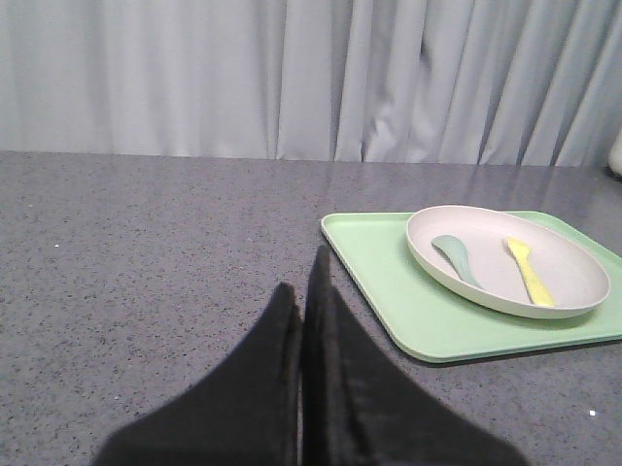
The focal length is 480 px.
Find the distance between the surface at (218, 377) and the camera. 7.3 centimetres.
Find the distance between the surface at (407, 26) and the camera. 77.5 centimetres.
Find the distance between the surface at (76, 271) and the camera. 45.6 centimetres.
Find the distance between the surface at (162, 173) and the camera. 69.9 centimetres.
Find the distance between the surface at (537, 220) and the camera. 72.0 centimetres.
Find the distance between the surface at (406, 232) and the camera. 54.7 centimetres.
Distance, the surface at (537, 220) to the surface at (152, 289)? 56.3 centimetres.
